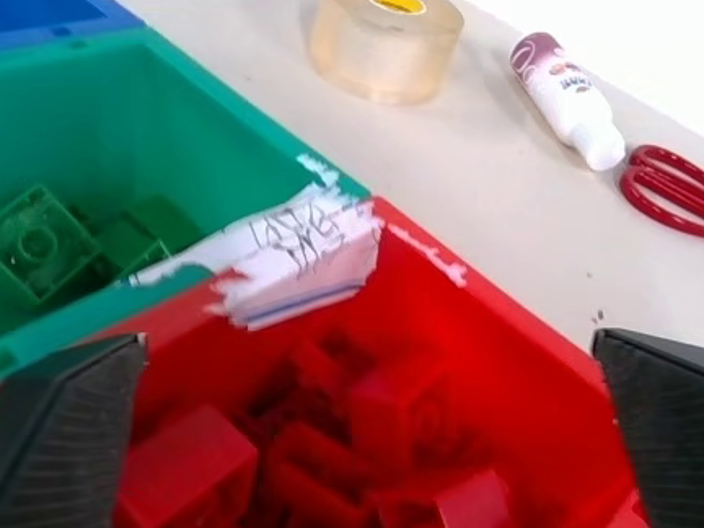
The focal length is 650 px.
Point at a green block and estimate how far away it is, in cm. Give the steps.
Location: (35, 248)
Edges: (1, 284), (71, 215)
Apparent size = sqrt((71 - 1)**2 + (284 - 215)**2) = 98 px
Real size ~ 3.4 cm
Depth = focal length * real size / apparent size = 650 * 3.4 / 98 = 22.6 cm
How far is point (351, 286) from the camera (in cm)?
20.9
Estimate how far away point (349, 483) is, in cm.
18.8
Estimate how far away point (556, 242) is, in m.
0.374
